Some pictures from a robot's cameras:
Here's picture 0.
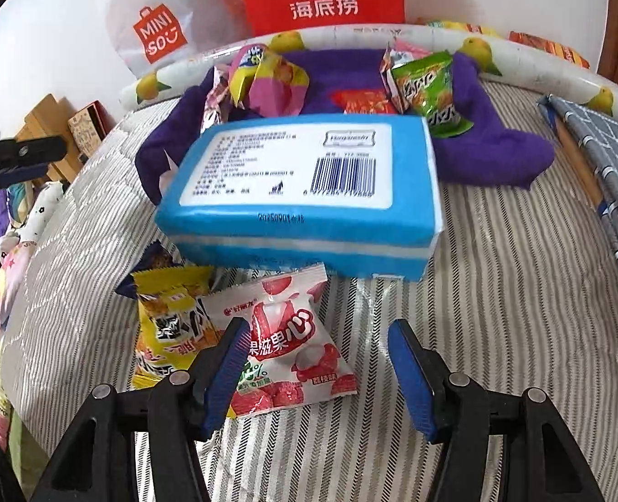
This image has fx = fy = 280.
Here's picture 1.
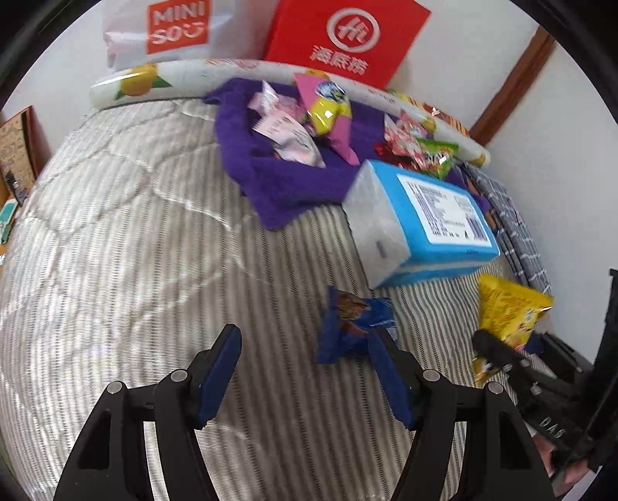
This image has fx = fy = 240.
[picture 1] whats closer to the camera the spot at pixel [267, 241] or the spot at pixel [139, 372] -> spot at pixel [139, 372]
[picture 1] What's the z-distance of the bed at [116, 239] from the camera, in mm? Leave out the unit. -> 133
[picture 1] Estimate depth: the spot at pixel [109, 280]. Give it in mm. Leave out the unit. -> 119
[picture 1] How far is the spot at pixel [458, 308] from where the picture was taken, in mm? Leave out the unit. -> 204
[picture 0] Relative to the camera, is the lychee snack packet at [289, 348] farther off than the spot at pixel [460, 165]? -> no
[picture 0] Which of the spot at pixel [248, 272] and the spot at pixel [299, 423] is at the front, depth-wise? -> spot at pixel [299, 423]
